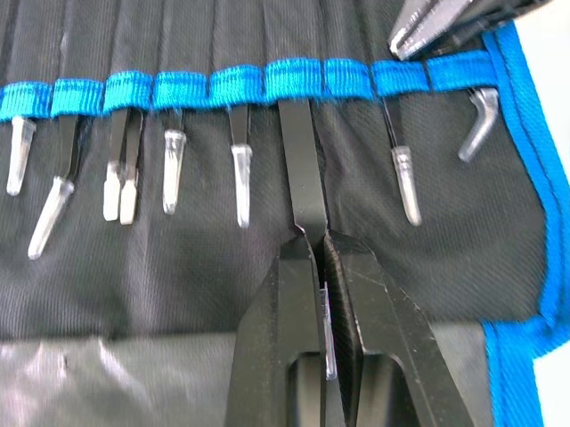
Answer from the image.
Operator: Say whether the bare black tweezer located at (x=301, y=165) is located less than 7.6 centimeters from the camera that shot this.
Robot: No
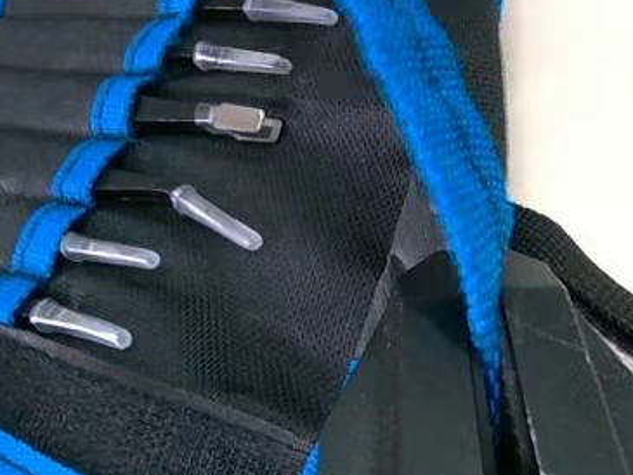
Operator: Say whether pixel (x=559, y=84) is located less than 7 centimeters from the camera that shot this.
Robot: No
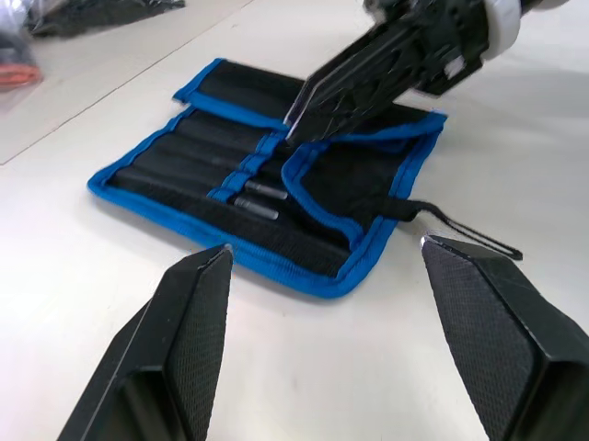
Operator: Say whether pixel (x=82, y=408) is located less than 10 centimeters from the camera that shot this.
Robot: Yes
